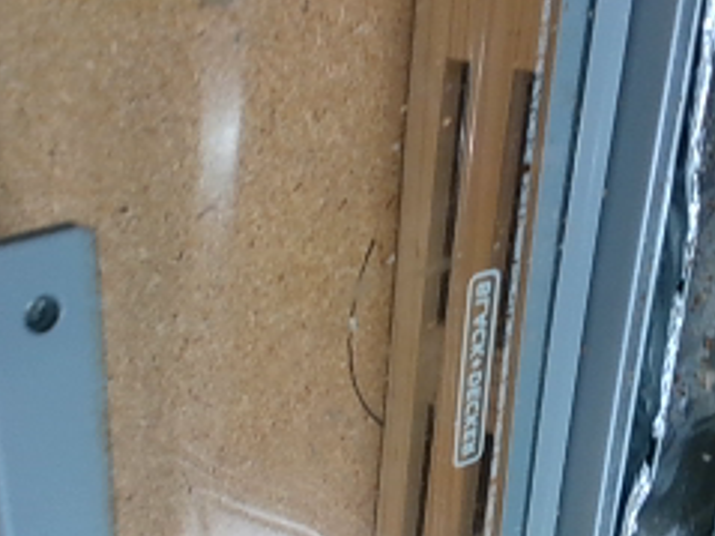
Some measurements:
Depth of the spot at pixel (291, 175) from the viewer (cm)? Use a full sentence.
The spot at pixel (291, 175) appears at a camera distance of 27cm.
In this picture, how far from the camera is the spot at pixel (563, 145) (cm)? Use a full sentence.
The spot at pixel (563, 145) lies at roughly 25cm from the camera.
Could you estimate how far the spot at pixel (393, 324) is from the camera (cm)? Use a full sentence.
The spot at pixel (393, 324) is at a depth of 32cm.
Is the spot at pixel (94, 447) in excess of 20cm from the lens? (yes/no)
No.
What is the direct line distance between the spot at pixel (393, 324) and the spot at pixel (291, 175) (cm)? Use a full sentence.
Between the spot at pixel (393, 324) and the spot at pixel (291, 175), the distance is 8cm.
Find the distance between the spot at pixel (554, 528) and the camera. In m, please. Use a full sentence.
The range from the camera to the spot at pixel (554, 528) is 0.30m.
